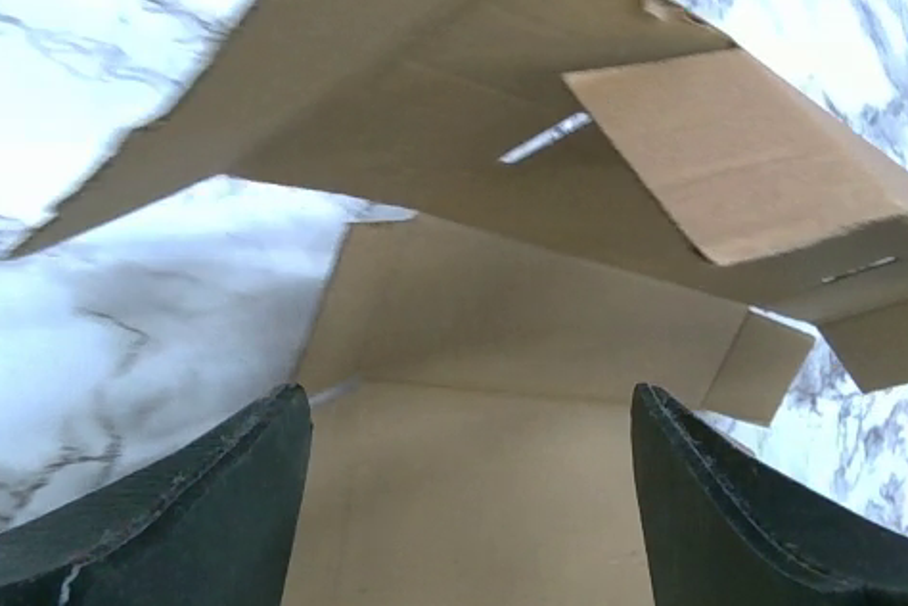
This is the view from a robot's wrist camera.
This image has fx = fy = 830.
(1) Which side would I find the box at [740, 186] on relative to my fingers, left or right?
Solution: right
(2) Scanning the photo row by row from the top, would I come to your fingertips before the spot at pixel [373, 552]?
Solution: yes
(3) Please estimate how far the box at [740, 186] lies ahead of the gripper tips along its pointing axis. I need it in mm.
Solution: about 15 millimetres
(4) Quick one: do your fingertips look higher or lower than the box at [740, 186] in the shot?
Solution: lower
